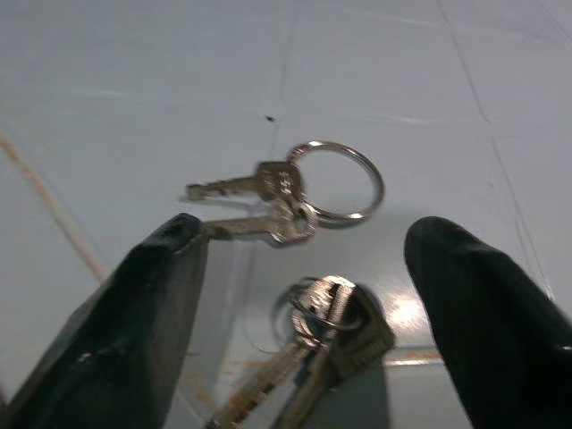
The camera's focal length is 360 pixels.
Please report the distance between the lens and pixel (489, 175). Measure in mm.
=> 155 mm
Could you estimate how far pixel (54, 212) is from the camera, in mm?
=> 116 mm
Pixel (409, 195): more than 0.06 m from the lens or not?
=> yes
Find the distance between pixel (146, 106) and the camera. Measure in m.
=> 0.144 m
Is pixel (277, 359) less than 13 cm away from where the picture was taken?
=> yes
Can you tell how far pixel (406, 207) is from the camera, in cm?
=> 13.7 cm
